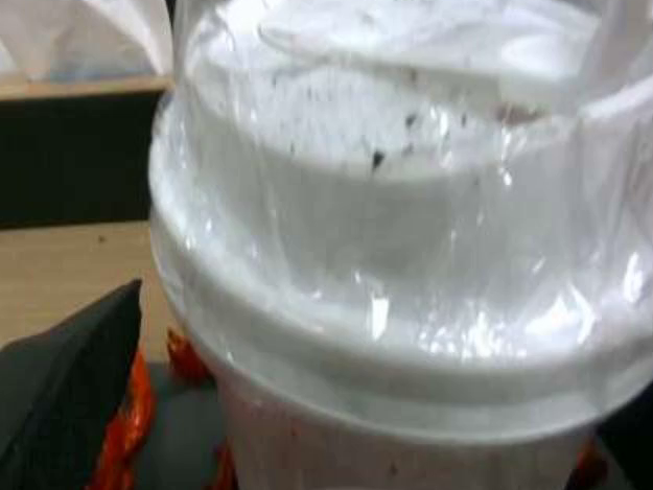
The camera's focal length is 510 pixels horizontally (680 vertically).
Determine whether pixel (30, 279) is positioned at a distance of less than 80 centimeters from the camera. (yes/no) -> Yes.
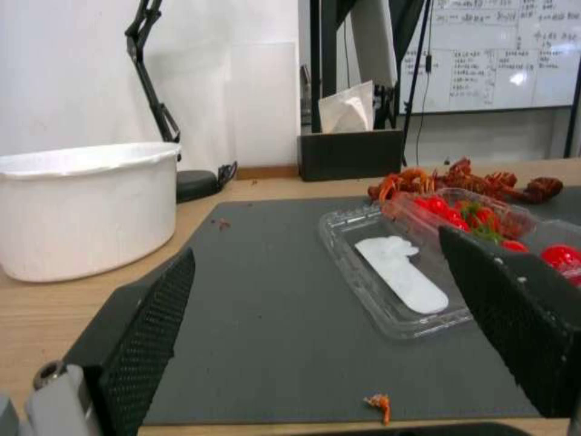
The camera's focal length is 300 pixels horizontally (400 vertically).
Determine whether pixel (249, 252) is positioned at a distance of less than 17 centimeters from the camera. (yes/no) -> No.
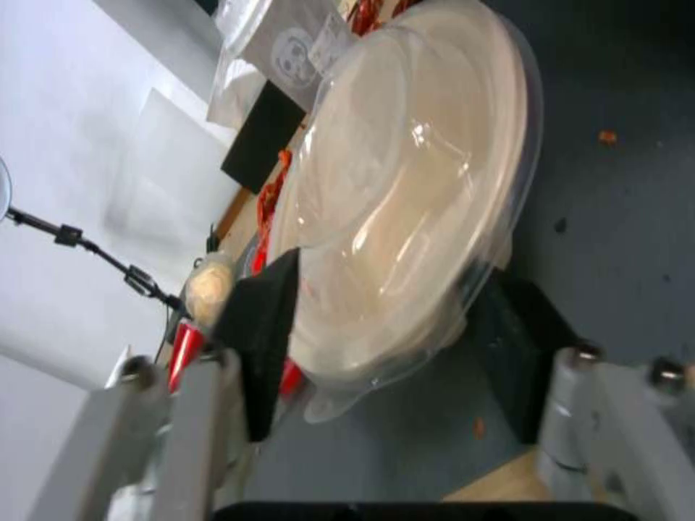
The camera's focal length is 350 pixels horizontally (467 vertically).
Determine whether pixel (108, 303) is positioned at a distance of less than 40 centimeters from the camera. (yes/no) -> No.
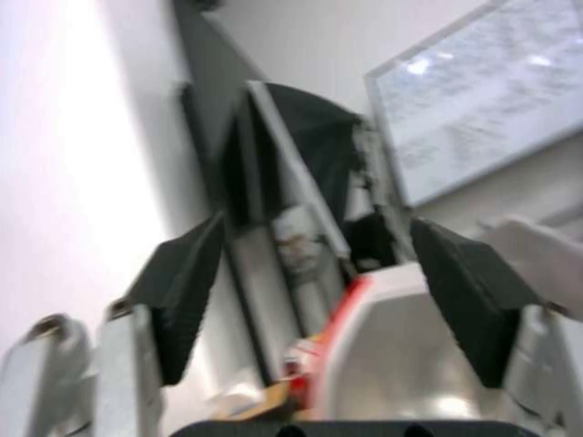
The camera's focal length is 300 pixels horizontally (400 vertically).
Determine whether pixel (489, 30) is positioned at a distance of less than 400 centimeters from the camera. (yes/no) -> Yes.
